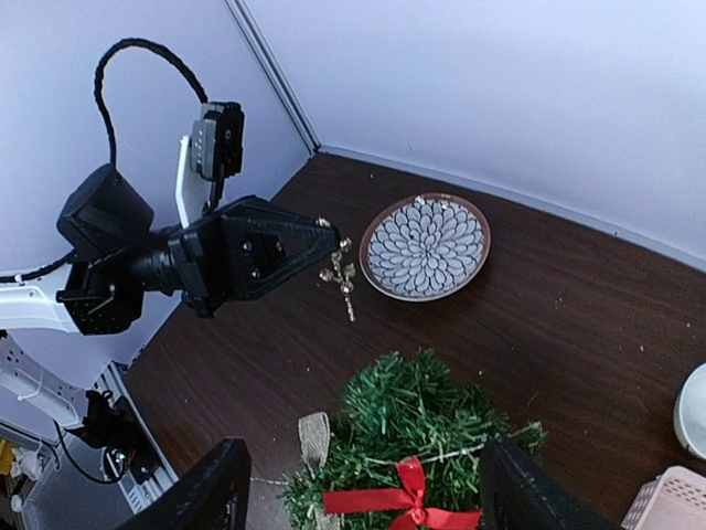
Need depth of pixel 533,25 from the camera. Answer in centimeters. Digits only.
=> 36.6
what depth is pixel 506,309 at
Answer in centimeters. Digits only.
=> 49.3
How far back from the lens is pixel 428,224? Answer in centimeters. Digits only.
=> 61.7
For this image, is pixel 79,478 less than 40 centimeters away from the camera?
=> No.
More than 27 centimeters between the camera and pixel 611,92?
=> Yes.
